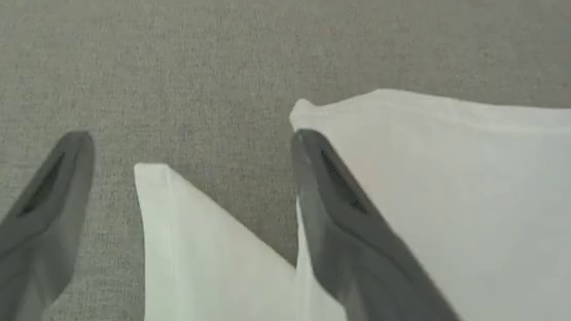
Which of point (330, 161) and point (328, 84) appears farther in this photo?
point (328, 84)

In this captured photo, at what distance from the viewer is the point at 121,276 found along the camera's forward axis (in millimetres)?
218

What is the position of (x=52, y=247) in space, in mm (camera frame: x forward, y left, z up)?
(79, 37, -14)

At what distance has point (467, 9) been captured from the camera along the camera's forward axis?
0.32m

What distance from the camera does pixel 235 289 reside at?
8.40 inches

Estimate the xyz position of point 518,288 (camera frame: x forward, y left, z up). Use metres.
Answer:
(0.237, -0.096, -0.052)

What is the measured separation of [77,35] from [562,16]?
0.978 feet

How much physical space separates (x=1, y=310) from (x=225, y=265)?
0.501ft

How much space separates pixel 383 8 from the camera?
1.023 feet

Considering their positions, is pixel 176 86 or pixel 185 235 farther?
pixel 176 86

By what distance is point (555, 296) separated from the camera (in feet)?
0.78

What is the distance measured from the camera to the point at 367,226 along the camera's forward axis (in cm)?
8.7

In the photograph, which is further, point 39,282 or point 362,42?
point 362,42

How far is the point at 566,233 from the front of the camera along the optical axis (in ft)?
0.83

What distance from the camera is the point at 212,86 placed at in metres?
0.27

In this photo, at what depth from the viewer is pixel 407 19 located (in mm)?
309

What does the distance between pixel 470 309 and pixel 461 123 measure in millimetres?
91

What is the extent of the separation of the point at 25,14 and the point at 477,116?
264 mm

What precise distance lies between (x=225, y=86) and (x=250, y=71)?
0.057 feet

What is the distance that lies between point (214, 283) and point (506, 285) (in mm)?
123

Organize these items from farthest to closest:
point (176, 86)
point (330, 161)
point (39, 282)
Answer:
point (176, 86), point (330, 161), point (39, 282)

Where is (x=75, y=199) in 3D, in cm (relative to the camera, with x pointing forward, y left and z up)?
(8.8, 3.7, -0.7)

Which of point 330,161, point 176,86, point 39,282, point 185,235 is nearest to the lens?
point 39,282
